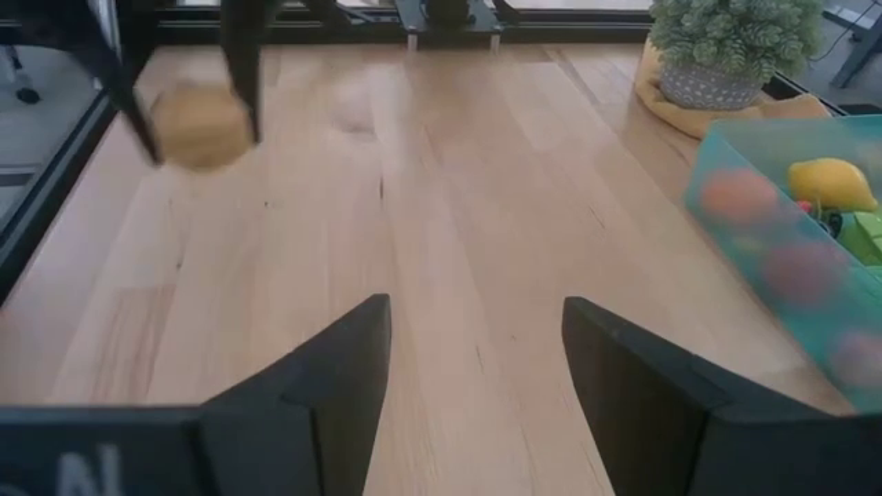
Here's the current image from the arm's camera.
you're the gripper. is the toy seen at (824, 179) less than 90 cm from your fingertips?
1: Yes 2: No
1
